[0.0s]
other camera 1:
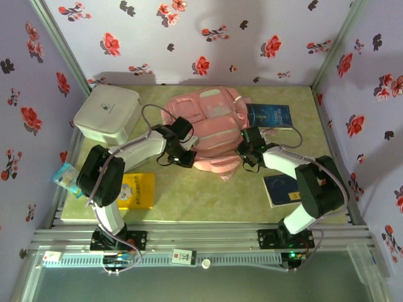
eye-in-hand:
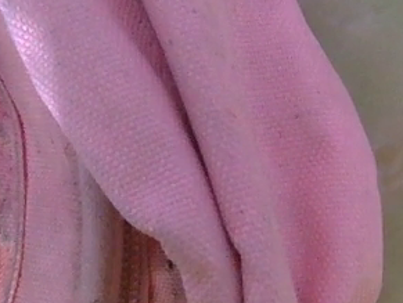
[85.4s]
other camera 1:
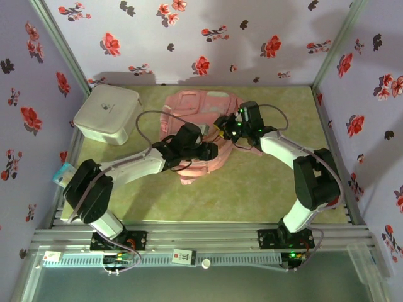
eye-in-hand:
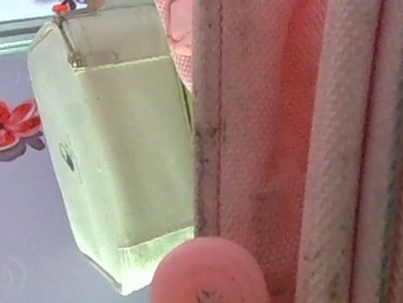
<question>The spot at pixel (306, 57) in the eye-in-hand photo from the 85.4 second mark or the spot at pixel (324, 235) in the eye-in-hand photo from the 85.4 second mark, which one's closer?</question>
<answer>the spot at pixel (324, 235) in the eye-in-hand photo from the 85.4 second mark</answer>
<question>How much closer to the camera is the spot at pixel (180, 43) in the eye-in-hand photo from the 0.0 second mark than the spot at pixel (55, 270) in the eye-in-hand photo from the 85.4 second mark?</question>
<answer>65.4 cm</answer>
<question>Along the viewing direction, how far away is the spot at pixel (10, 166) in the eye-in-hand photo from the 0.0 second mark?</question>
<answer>approximately 10.9 cm</answer>
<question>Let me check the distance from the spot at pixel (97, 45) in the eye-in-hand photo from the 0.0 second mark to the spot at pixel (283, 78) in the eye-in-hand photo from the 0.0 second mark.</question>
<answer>approximately 2.7 cm</answer>
